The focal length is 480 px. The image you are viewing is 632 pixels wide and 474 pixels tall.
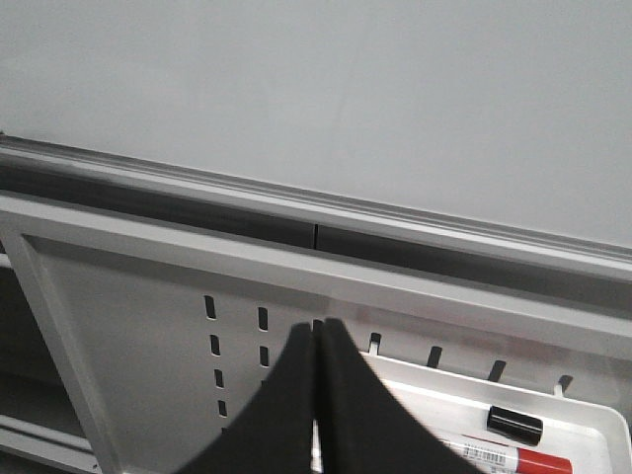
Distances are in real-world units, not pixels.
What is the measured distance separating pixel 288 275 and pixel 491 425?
6.52 inches

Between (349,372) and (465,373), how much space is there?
297 mm

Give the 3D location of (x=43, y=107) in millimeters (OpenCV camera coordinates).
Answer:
(-153, -66, 270)

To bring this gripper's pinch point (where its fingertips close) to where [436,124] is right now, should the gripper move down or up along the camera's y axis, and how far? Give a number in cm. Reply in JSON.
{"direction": "up", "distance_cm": 8.0}

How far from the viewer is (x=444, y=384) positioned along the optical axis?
1.130 ft

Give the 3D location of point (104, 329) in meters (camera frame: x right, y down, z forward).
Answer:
(-0.182, 0.087, 0.411)

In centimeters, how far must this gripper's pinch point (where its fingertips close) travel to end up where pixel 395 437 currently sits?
5.0

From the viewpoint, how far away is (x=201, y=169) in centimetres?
27.0

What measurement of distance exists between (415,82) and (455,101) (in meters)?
0.021

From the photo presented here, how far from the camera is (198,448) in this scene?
51.5cm

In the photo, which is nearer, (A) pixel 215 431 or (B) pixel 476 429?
(B) pixel 476 429

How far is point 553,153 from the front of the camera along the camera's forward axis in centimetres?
22.9

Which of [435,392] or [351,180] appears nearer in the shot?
[351,180]

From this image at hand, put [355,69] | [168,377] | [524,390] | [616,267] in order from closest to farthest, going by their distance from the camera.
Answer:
1. [355,69]
2. [616,267]
3. [524,390]
4. [168,377]

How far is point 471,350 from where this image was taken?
343mm

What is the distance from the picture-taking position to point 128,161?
0.280 metres

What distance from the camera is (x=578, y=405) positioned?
32.8cm

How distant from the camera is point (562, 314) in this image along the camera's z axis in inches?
11.46

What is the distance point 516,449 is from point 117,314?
1.022 ft

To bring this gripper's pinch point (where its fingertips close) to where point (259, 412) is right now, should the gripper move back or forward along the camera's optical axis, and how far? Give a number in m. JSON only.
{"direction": "back", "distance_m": 0.041}

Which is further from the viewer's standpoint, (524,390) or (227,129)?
(524,390)

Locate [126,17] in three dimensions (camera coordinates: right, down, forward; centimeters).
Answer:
(-9.0, -9.8, 22.8)

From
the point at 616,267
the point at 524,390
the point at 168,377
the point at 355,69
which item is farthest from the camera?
the point at 168,377

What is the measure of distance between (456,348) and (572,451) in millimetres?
92

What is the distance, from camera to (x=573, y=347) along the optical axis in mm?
303

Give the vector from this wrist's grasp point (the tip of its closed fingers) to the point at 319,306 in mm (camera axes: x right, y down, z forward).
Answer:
(-1, 26, 231)

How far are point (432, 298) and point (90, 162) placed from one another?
22.0 centimetres
